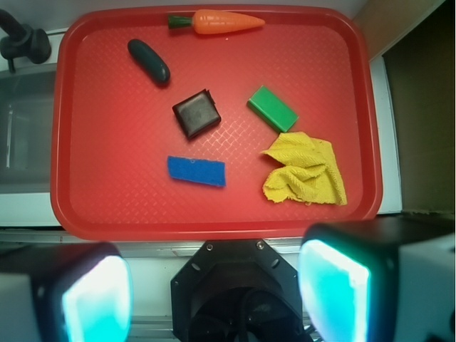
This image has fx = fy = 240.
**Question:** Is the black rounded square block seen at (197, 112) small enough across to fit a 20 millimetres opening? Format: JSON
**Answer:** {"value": false}

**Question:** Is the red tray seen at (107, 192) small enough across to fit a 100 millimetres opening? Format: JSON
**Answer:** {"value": false}

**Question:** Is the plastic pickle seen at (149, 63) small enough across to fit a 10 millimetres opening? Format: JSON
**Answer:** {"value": false}

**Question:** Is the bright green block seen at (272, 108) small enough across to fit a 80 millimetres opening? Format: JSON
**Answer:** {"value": true}

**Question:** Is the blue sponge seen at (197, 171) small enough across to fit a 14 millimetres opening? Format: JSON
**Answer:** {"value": false}

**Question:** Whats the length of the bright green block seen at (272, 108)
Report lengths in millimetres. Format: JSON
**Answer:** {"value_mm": 62}

